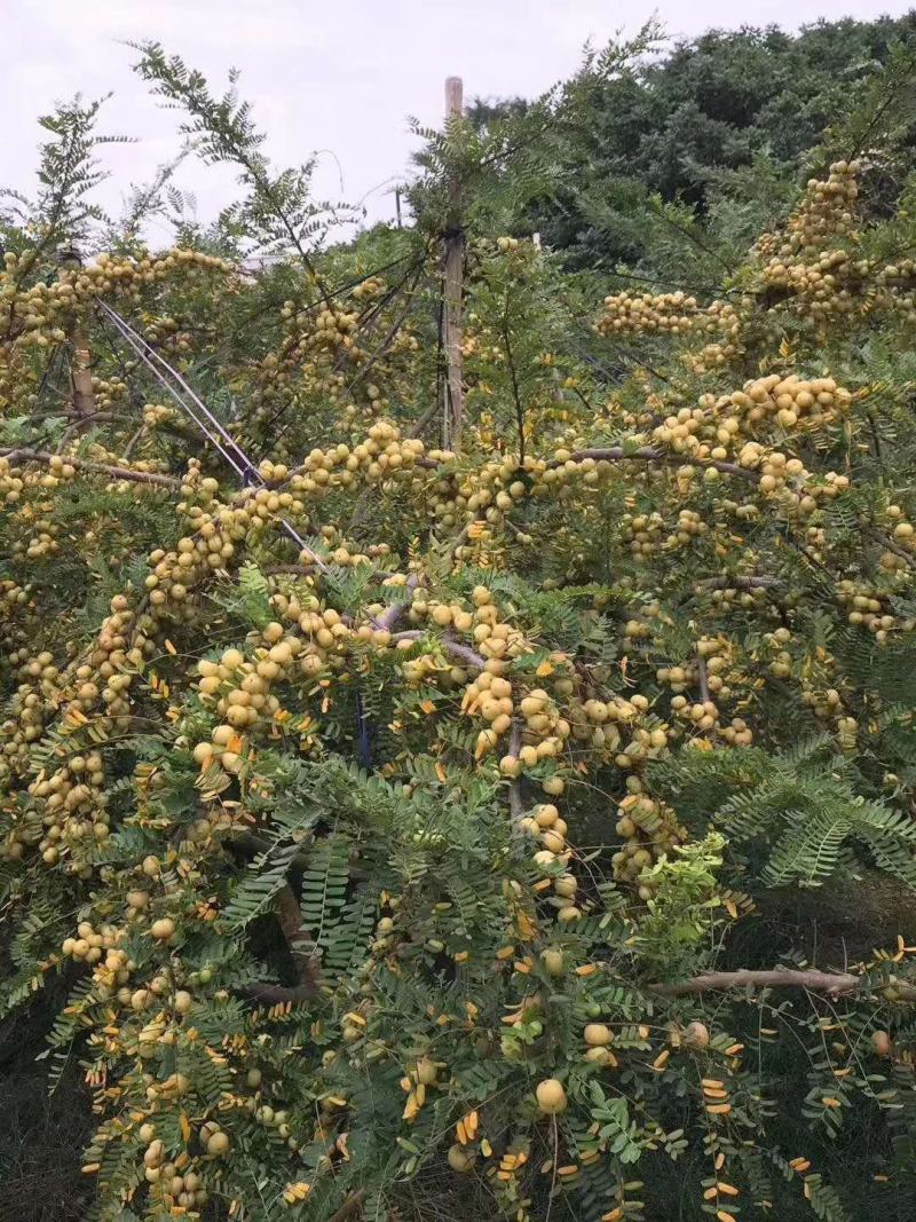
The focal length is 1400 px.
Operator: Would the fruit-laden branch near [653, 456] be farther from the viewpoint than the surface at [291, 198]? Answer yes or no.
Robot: no
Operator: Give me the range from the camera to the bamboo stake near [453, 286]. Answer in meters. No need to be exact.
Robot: 2.0 meters
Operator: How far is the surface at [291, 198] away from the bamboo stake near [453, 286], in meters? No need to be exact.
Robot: 0.3 meters
